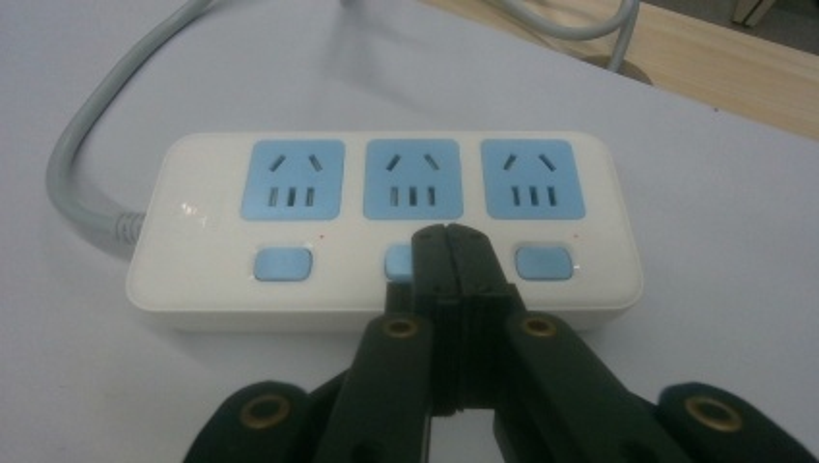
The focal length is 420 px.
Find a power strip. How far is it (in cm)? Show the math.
Pixel: (288, 213)
Edges: (141, 233), (628, 229)
Span in pixels = sqrt((628 - 141)**2 + (233 - 229)**2) = 487 px
Physical span ~ 16.3 cm
Depth = focal length * physical span / span in pixels = 420 * 16.3 / 487 = 14.1 cm
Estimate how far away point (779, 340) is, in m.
0.15
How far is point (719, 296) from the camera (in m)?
0.16
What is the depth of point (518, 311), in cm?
8.0
